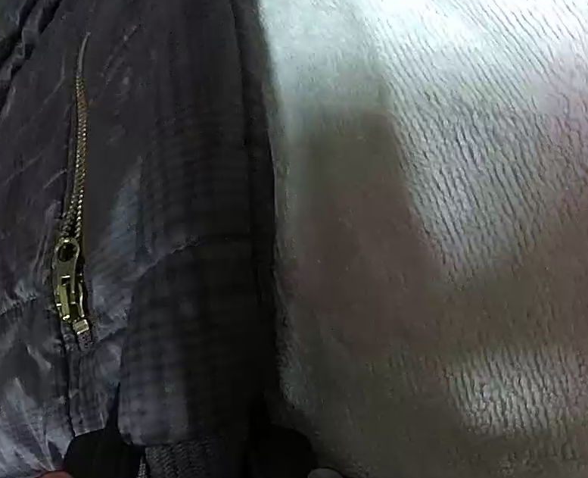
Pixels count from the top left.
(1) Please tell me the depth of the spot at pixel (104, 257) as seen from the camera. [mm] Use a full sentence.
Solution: The estimated depth of the spot at pixel (104, 257) from the camera is 110 millimetres.
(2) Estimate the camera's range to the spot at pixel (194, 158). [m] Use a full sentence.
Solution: The spot at pixel (194, 158) sits 0.099 metres from the camera.
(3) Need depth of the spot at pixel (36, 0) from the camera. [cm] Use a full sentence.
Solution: The camera sees the spot at pixel (36, 0) at a depth of 25.2 centimetres.
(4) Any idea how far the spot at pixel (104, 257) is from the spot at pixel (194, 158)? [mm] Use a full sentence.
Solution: From the spot at pixel (104, 257) to the spot at pixel (194, 158) it is 36 millimetres.
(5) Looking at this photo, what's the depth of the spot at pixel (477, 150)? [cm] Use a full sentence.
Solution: Seen from the camera, the spot at pixel (477, 150) lies at a depth of 7.5 centimetres.
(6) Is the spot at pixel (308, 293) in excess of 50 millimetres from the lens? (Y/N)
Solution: Y.
